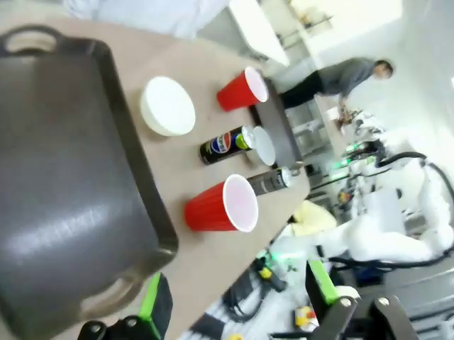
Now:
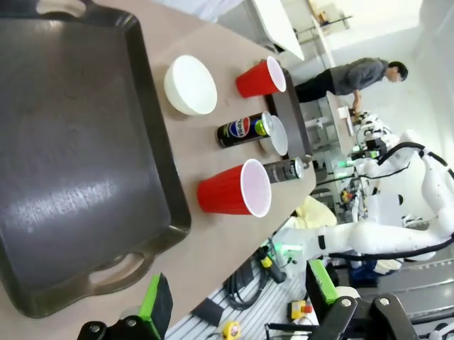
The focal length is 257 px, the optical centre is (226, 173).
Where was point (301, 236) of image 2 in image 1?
[299, 243]
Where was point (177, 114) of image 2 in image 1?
[156, 136]
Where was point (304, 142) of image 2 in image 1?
[294, 148]
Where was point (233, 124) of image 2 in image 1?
[215, 140]
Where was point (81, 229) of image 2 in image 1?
[68, 258]
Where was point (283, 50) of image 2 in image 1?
[266, 58]
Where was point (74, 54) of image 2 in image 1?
[49, 88]
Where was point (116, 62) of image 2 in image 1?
[91, 91]
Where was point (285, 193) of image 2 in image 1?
[276, 203]
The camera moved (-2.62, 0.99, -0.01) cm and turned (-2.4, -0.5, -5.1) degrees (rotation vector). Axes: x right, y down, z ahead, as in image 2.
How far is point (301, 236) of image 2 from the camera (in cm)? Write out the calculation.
Same point in image 1: (299, 243)
Lens distortion: small
With the camera's turn undone = (299, 243) rotated by (2.4, 0.5, 5.1) degrees = (295, 238)
Disparity in x = 295 - 301 = -6 px, too small to triangulate
Depth: about 97.9 cm
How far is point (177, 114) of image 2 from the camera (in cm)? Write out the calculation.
Same point in image 1: (156, 136)
Lens distortion: small
With the camera's turn undone = (156, 136) rotated by (2.4, 0.5, 5.1) degrees = (162, 119)
Disparity in x = 162 - 177 = -15 px
Pixels from centre = 162 - 226 = -64 px
Depth = (focal length * move right - pixels from centre * move ahead) / disparity = (257 * (-2.62) - (-64) * (-0.01)) / (-15) = (-673.34 - 0.64) / (-15) = -673.98 / (-15) = 44.9 cm
